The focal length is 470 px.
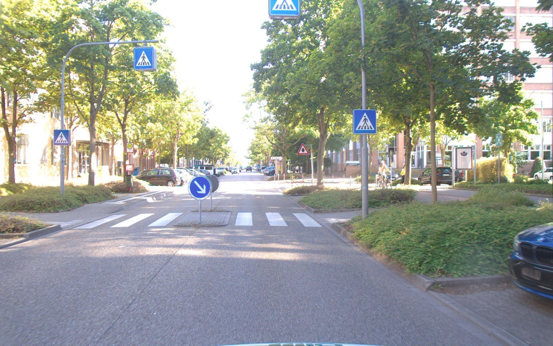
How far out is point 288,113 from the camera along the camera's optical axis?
1289 inches

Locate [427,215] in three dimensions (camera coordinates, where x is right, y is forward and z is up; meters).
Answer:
(2.74, 8.69, -0.81)

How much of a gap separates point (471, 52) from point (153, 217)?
423 inches

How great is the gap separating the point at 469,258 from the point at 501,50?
285 inches

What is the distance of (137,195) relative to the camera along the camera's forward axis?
87.1 ft

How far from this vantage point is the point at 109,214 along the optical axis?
55.3 ft

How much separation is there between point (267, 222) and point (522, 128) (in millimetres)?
31678

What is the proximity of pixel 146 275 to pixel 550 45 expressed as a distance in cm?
1105

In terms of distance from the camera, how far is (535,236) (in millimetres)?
5211

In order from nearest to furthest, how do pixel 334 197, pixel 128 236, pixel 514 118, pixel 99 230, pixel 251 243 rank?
1. pixel 251 243
2. pixel 128 236
3. pixel 99 230
4. pixel 334 197
5. pixel 514 118

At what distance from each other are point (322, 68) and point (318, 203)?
5.46 metres

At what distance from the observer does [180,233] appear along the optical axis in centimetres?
1128

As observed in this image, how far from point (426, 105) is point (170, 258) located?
8.96m

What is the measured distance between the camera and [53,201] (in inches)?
679

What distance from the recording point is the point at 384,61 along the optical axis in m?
13.2

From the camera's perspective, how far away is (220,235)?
36.5 ft

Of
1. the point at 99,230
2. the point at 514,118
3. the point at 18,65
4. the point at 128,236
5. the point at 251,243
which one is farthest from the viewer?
the point at 514,118

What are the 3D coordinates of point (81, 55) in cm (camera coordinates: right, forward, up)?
(-905, 2114, 498)

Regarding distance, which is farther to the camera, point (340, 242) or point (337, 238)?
point (337, 238)

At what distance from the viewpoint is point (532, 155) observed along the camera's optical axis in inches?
2774

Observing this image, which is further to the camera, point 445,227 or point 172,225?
point 172,225

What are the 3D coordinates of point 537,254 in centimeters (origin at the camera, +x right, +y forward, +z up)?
(280, 507, -88)

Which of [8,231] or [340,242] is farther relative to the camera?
[8,231]
